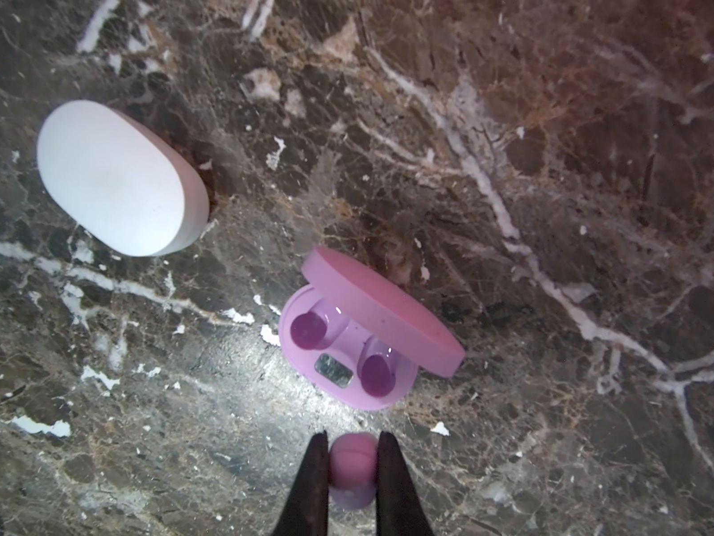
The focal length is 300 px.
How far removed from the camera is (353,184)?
0.426 ft

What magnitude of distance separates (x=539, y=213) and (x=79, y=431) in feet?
0.792

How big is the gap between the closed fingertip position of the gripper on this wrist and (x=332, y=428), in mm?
56

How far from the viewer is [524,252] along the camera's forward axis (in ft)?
0.430

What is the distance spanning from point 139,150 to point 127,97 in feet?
0.137

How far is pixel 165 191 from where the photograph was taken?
0.108m

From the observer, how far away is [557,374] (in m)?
0.137

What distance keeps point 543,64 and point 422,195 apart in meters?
0.065

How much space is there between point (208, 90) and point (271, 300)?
0.289 feet

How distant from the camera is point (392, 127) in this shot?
0.416ft

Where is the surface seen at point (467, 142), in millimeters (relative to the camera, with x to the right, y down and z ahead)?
(45, -48, 126)

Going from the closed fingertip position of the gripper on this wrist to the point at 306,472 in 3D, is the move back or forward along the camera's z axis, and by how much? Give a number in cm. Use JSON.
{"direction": "back", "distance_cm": 2.0}

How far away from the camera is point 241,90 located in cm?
12.7

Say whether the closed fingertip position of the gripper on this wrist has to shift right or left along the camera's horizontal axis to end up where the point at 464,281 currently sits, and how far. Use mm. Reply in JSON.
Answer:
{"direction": "right", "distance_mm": 51}

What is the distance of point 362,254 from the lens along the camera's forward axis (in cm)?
13.4

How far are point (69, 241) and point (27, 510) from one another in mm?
144

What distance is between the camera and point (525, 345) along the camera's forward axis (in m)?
0.136

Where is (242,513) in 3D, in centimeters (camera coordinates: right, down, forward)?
(-6.0, 11.9, 15.1)

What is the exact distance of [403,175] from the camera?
0.129 meters

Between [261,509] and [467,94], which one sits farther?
[261,509]

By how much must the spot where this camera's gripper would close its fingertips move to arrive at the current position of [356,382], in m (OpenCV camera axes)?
(0.003, -0.009, 0.030)

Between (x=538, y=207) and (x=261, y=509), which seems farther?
(x=261, y=509)

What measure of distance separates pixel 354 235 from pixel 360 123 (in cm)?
4.3

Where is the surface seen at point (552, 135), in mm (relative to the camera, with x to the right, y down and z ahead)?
(79, -50, 125)

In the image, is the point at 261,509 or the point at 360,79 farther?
the point at 261,509
